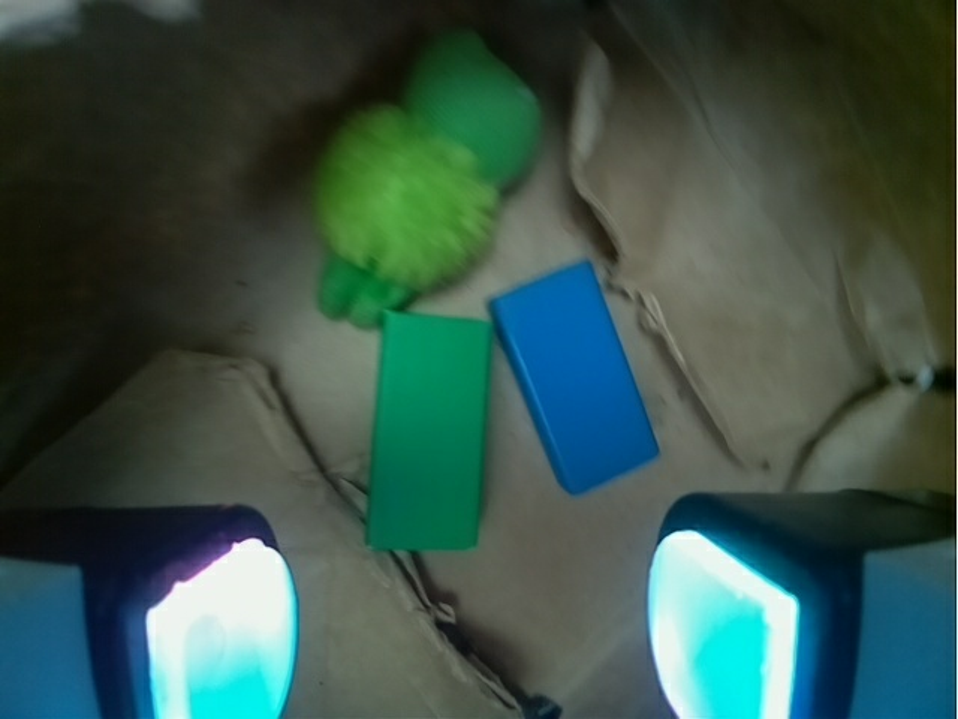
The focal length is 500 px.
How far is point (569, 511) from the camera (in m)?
0.144
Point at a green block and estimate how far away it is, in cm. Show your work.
Pixel: (434, 370)
Edge pixels: (421, 550), (437, 317)
Span in pixels = √((437 - 421)² + (550 - 317)²) = 234 px
Physical span ≈ 6.0 cm
Distance from the camera = focal length · physical span / span in pixels = 500 · 6.0 / 234 = 12.8 cm
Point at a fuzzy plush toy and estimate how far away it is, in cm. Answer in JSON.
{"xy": [410, 179], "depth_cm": 11.0}
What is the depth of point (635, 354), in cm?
14.8
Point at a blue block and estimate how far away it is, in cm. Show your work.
Pixel: (554, 322)
Edge pixels: (537, 281), (616, 475)
Span in pixels = √((616 - 537)² + (475 - 281)²) = 209 px
Physical span ≈ 5.7 cm
Distance from the camera = focal length · physical span / span in pixels = 500 · 5.7 / 209 = 13.6 cm
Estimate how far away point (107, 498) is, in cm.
13.3
